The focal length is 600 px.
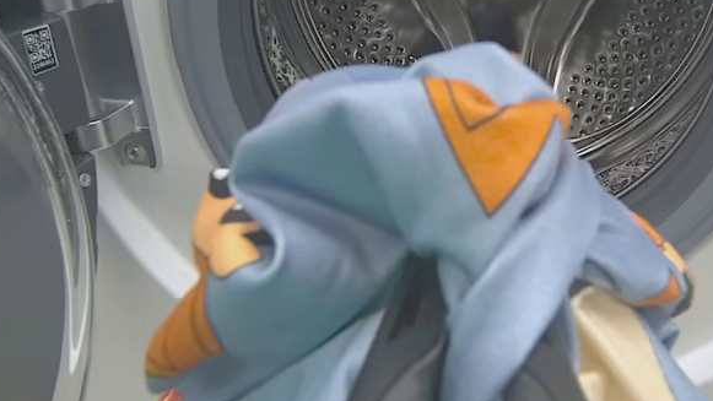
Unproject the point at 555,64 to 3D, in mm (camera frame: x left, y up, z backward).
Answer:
(-221, 153, -643)

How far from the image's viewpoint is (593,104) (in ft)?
2.181

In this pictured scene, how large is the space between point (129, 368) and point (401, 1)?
45.8cm

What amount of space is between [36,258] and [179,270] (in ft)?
0.595

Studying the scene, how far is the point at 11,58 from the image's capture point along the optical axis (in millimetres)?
194

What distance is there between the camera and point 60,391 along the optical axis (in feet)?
0.758

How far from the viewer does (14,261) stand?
0.242 m

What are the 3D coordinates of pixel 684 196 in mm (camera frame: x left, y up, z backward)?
(-191, 2, -328)

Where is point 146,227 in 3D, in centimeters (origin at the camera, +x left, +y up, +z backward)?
(13.1, -1.6, -40.8)

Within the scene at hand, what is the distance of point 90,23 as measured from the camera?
1.108 feet

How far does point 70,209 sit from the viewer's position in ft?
0.711

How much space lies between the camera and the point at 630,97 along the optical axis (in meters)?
0.648

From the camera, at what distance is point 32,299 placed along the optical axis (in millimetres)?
239

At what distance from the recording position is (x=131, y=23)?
0.340 meters
